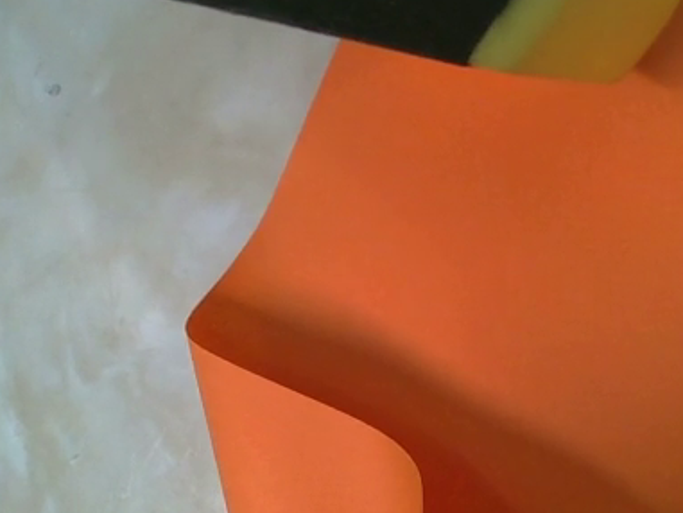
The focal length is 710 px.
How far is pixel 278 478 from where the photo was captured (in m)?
0.123

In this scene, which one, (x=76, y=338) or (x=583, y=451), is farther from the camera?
(x=76, y=338)

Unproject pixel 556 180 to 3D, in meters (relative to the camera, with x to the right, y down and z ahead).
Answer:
(0.036, -0.013, 0.117)

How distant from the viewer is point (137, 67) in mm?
177

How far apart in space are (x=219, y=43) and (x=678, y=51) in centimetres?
9.9

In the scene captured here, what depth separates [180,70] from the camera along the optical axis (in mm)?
170

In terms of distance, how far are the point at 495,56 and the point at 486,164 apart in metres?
0.056

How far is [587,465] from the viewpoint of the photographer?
0.104 metres

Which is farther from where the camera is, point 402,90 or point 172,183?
point 172,183

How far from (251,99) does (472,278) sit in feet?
0.220

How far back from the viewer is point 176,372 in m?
0.149

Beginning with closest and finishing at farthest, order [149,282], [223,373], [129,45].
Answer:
1. [223,373]
2. [149,282]
3. [129,45]

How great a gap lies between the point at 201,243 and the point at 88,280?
0.032m

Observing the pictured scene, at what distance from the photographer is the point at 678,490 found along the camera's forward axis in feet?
0.317

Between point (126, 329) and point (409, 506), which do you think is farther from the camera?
point (126, 329)

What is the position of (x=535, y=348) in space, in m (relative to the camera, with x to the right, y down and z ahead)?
(0.031, 0.015, 0.111)

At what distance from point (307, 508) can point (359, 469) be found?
0.012 metres

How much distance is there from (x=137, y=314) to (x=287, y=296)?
0.039 metres

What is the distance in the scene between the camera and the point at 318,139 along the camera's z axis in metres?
0.144

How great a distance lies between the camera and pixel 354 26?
63mm

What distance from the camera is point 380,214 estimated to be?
0.132 meters

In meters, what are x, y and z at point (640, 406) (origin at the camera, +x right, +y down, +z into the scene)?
(0.045, 0.023, 0.102)

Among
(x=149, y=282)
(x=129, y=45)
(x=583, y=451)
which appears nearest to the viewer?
(x=583, y=451)
